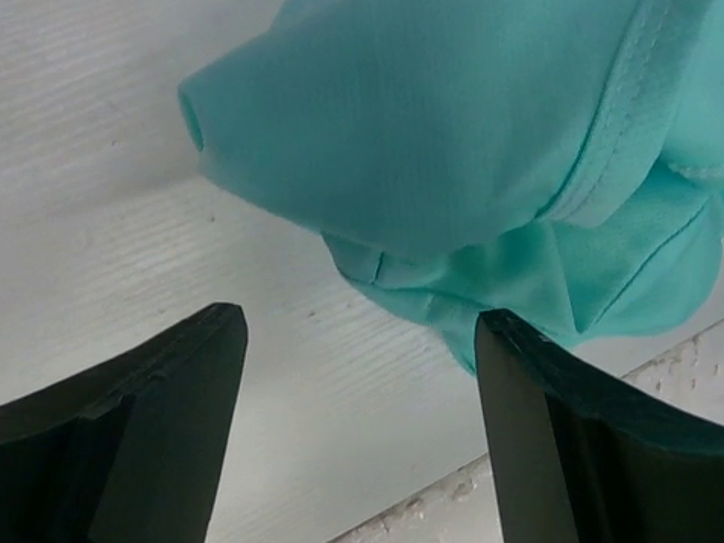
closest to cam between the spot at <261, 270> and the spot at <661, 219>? The spot at <661, 219>.
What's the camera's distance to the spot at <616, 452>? 6.3 centimeters.
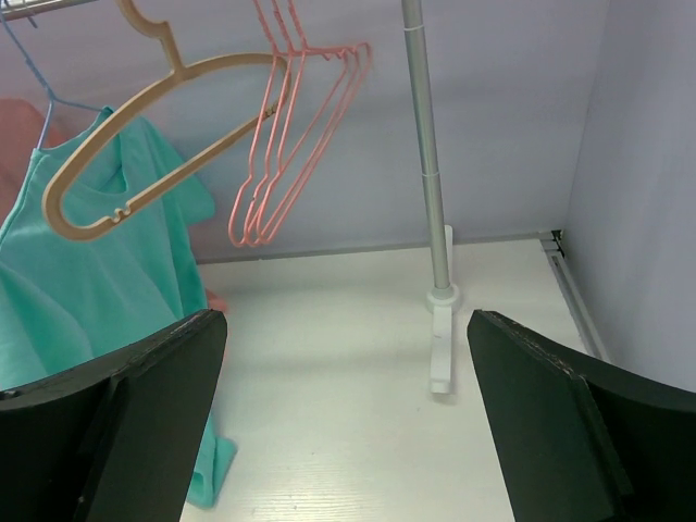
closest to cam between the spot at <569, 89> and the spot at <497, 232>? The spot at <569, 89>.
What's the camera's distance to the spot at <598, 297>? 68.0 centimeters.
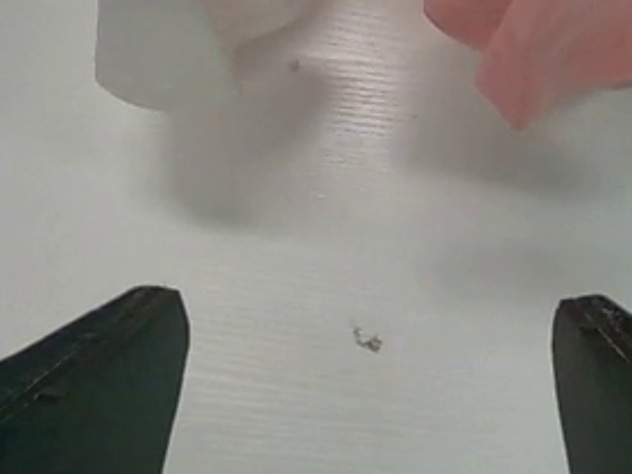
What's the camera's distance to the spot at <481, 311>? 48.5 centimeters.
